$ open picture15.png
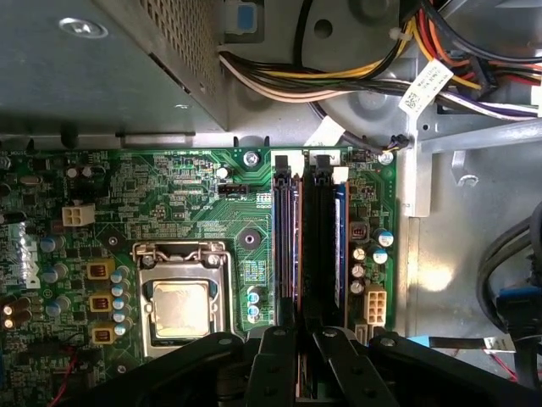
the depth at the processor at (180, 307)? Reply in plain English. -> Around 183 millimetres.
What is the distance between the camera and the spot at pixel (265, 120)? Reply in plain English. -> Close to 186 millimetres.
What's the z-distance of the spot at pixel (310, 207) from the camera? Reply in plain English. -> 161 millimetres from the camera.
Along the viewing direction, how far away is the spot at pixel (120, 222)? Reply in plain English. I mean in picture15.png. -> 182 millimetres.
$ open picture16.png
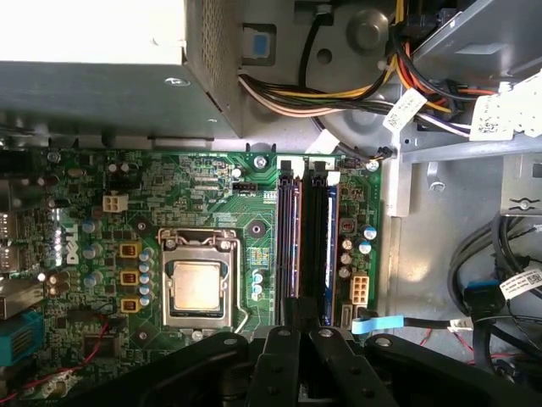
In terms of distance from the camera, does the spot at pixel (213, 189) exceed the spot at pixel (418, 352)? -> Yes.
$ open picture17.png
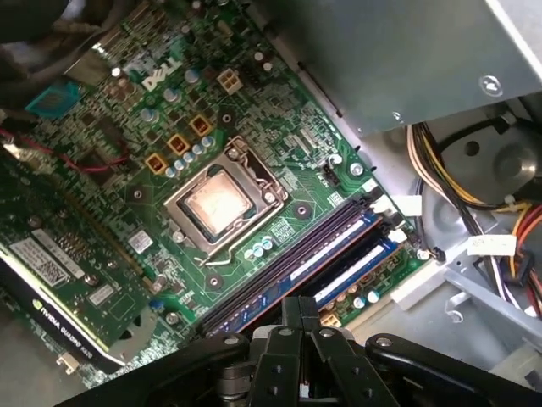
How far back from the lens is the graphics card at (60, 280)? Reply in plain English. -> The graphics card at (60, 280) sits about 157 millimetres away.
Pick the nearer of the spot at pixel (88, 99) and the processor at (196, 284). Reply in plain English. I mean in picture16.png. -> Should be the spot at pixel (88, 99).
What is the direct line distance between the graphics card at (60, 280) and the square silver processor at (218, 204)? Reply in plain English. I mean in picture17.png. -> Looks like 93 millimetres.
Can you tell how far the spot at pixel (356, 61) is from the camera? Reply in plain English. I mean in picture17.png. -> Its depth is about 143 millimetres.
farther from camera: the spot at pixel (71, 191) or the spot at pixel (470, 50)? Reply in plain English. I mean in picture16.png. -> The spot at pixel (71, 191).
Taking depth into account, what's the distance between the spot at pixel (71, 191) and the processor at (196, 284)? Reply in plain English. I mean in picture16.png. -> ~101 millimetres
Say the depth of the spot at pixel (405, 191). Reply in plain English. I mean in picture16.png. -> Estimated at 224 millimetres.
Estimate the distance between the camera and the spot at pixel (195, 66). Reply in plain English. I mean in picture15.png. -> The spot at pixel (195, 66) sits about 103 millimetres away.
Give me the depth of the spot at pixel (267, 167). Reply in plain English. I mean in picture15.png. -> Roughly 180 millimetres.
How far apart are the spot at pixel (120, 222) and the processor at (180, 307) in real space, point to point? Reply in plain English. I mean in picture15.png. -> Looks like 57 millimetres.
